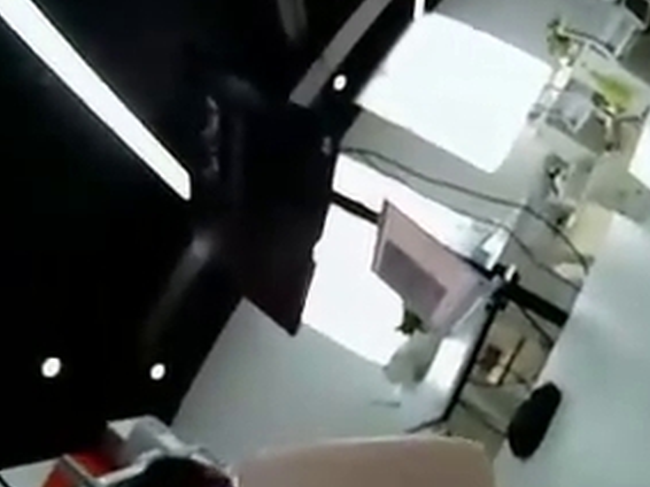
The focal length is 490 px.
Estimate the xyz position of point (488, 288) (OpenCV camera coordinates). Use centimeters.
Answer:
(28.1, 7.7, 80.3)

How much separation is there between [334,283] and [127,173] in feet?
7.029

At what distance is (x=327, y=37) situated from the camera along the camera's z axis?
4.356 m

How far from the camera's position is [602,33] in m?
2.967

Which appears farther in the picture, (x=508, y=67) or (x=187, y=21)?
(x=508, y=67)

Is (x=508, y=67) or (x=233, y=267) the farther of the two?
(x=508, y=67)

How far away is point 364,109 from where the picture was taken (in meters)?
5.085

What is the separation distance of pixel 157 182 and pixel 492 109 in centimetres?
340.0

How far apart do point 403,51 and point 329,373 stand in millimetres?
3491

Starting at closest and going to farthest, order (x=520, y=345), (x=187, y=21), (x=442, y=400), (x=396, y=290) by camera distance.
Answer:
(x=442, y=400) < (x=396, y=290) < (x=187, y=21) < (x=520, y=345)

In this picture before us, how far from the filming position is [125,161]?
2990 mm

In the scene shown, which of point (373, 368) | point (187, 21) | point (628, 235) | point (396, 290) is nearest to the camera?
point (628, 235)

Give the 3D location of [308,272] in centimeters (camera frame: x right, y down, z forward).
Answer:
(-3.2, 5.6, 95.3)

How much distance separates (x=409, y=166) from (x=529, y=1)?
2518 mm

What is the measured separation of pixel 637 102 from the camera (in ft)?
10.607

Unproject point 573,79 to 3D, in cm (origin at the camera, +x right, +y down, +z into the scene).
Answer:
(219.8, -152.3, 380.0)

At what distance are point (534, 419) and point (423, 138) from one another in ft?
15.263

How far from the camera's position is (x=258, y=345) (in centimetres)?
445.2

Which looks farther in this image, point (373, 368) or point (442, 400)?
point (373, 368)

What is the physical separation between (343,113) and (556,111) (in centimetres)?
222.5

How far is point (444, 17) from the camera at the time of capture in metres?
4.955

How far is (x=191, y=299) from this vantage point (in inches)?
171.22

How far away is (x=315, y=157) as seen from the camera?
0.736 m
